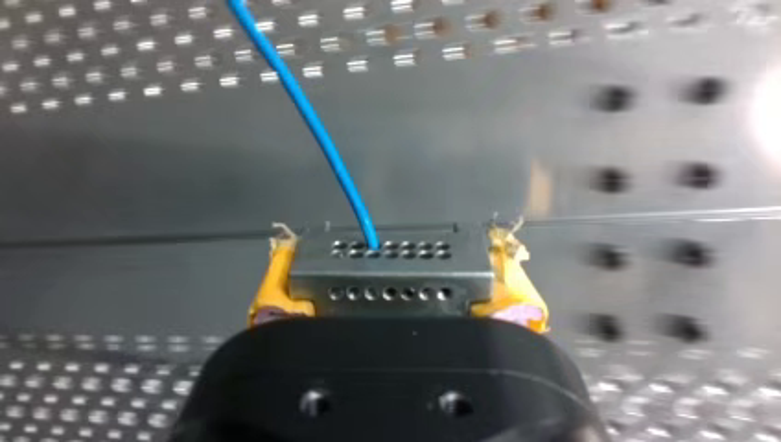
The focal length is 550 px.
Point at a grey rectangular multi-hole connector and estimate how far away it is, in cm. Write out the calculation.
Pixel: (424, 277)
Edges: (289, 276), (490, 270)
Size in the image = √((490 − 289)² + (276 − 270)²) = 201 px
True size ≈ 4.3 cm
Depth = focal length × true size / size in the image = 550 × 4.3 / 201 = 11.8 cm
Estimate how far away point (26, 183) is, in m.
0.288
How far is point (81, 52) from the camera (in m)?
0.261
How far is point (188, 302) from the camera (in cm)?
27.9
